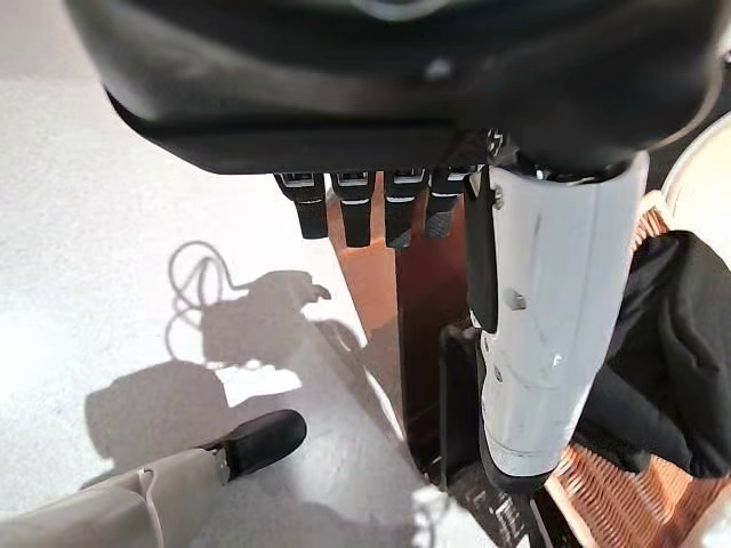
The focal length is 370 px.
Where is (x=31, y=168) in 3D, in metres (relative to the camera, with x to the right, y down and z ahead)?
(-0.452, -0.129, 0.476)

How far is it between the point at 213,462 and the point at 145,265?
0.27 metres

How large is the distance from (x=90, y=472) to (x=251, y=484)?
0.18 meters

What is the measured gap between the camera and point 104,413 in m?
0.44

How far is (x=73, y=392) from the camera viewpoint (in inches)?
17.10

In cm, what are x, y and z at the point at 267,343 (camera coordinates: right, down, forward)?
(-15.7, 10.7, 52.4)

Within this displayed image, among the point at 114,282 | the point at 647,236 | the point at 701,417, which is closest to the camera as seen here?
the point at 701,417

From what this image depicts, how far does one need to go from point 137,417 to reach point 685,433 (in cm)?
53.5

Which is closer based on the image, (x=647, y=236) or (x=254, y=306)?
(x=647, y=236)

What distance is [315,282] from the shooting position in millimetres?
571

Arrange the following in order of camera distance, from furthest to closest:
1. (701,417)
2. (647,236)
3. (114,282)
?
(114,282) > (647,236) > (701,417)

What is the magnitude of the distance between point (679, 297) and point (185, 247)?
1.782ft

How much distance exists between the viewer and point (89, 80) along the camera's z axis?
0.53 metres

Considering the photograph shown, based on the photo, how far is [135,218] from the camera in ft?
1.65

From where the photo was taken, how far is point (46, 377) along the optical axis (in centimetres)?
42.9

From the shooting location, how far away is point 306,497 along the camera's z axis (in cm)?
49.3

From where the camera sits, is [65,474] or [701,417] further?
[65,474]

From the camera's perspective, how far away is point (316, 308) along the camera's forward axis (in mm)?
562

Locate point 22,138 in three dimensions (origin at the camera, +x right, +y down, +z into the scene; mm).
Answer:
(-470, -170, 481)

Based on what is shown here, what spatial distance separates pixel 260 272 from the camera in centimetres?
54.5

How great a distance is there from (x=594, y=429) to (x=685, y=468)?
0.06 meters

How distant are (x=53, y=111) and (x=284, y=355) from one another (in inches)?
18.26

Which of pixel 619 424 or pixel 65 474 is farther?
pixel 65 474
